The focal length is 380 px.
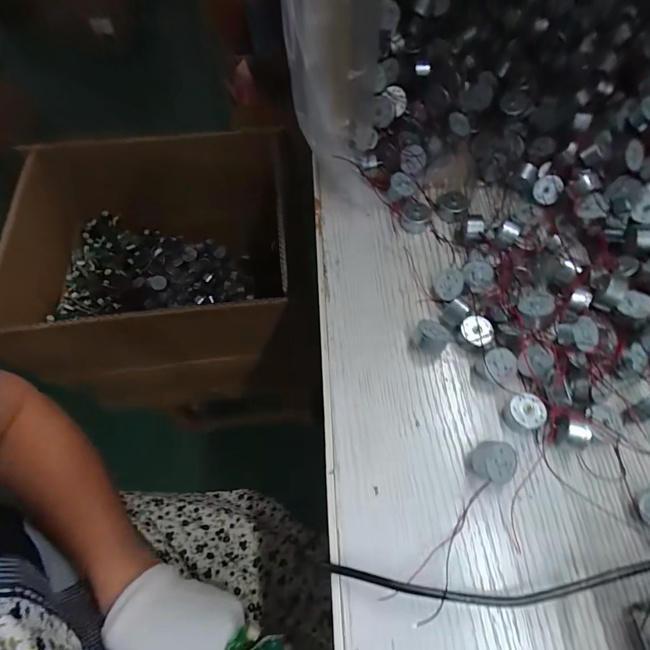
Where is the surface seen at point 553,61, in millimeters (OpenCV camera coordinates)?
(217, -247, 363)

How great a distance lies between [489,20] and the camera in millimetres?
377

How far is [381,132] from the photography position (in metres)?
0.34

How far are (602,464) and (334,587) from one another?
178 millimetres

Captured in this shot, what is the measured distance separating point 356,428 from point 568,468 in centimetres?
13.5

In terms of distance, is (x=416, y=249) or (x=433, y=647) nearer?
(x=433, y=647)

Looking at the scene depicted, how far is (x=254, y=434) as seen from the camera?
34.75 inches

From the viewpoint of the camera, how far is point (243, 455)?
35.02 inches

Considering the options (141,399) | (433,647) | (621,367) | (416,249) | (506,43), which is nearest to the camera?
(433,647)

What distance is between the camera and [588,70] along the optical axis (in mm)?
333

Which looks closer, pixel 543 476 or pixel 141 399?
pixel 543 476

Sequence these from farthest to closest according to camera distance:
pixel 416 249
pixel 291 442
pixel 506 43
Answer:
pixel 291 442 > pixel 506 43 > pixel 416 249

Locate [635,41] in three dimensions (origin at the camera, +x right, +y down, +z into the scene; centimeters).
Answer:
(27.0, -24.4, 32.9)

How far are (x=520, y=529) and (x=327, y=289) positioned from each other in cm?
20.8

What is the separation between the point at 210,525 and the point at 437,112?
0.45 metres

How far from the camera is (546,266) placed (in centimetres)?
27.9

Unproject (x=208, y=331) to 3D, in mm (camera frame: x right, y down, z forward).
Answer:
(-138, 10, 469)

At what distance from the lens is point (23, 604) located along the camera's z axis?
198 mm

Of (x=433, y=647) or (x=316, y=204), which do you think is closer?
(x=433, y=647)

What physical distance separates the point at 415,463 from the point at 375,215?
8.37 inches

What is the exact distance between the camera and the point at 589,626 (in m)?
0.18

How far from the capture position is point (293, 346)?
1.580 feet

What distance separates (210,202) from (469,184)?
0.45m
